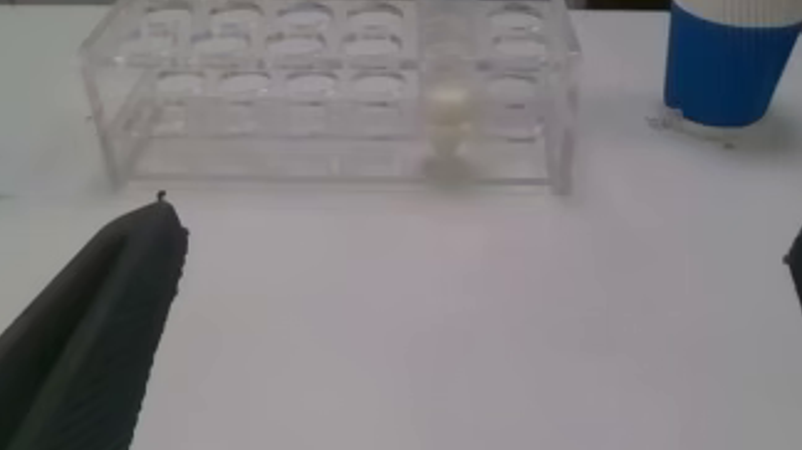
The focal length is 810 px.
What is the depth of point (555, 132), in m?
0.401
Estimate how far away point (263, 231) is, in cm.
38.7
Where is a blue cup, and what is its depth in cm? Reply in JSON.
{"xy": [714, 80], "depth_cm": 43.7}
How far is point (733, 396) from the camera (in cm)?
30.8
